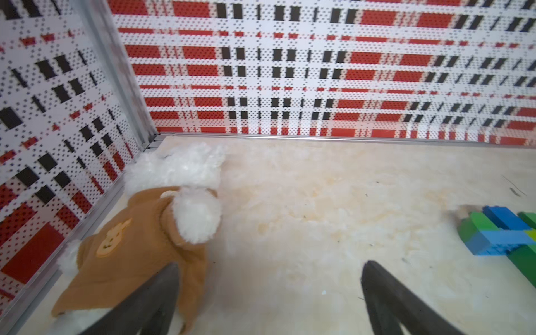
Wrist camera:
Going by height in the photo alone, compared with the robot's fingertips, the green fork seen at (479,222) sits higher.
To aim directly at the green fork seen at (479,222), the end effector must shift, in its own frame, down.
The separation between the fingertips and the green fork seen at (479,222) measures 349 mm.
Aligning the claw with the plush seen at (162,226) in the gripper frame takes 95 mm left and 31 mm down.
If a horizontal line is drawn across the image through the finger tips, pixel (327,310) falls below it.
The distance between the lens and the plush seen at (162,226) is 165 mm.
